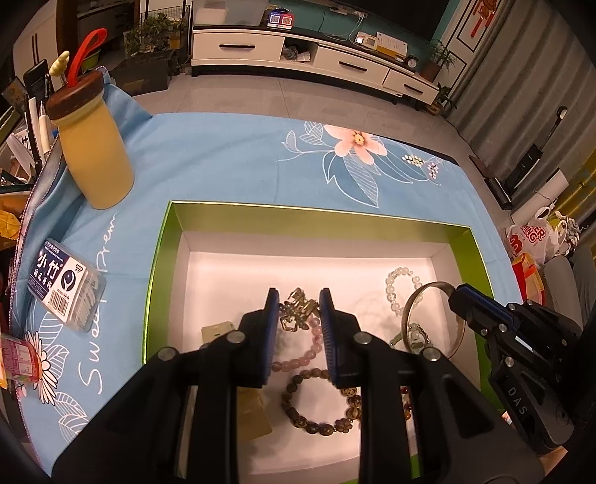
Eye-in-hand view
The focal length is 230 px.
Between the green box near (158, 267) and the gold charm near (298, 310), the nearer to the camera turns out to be the green box.
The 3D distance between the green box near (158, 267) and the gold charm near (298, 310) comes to 118 mm.
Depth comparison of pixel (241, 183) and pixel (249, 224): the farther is pixel (241, 183).
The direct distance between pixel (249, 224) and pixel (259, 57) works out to 1574 mm.
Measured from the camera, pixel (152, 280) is 104 mm away.
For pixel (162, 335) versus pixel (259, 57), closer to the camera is pixel (162, 335).
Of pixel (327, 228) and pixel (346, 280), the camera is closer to pixel (327, 228).
